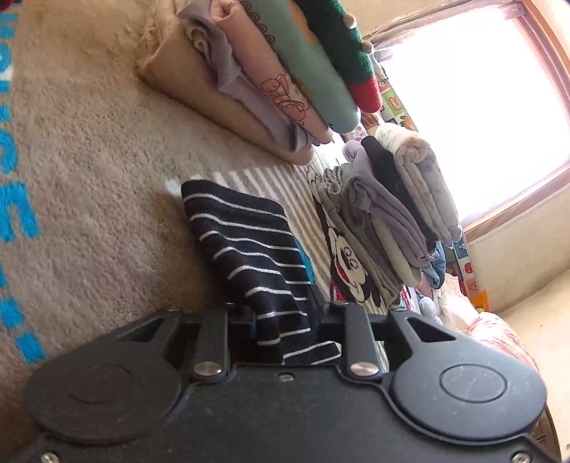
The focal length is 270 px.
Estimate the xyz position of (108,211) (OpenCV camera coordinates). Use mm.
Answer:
(-76, -7, 94)

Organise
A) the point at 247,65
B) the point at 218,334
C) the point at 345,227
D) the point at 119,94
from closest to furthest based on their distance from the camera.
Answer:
the point at 218,334 < the point at 119,94 < the point at 247,65 < the point at 345,227

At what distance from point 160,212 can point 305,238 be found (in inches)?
6.53

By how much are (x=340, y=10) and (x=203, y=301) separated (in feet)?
0.766

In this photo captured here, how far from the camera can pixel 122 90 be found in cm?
12.3

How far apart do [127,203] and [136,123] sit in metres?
0.056

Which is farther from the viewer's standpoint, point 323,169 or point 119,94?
point 323,169

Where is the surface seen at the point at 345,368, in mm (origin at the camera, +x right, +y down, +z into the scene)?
(15, 36, 61)

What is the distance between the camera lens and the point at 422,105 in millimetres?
1425

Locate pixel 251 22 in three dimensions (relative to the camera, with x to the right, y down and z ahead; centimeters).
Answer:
(-2.5, -14.9, 14.8)

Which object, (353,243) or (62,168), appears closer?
(62,168)

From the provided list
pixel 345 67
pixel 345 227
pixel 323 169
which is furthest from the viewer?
pixel 323 169

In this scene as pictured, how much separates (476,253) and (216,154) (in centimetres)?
193.4

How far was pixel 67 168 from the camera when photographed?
3.18 inches

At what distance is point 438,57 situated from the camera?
4.144 ft

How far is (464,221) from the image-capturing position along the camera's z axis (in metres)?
1.563

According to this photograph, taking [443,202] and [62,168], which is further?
[443,202]

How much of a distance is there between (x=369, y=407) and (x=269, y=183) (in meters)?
0.221

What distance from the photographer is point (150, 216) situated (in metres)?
0.115

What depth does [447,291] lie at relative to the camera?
1.369m

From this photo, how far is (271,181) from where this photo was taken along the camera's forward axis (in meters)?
0.257

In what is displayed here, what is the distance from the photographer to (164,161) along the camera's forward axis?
0.453ft

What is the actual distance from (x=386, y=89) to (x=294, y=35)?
151.0 cm
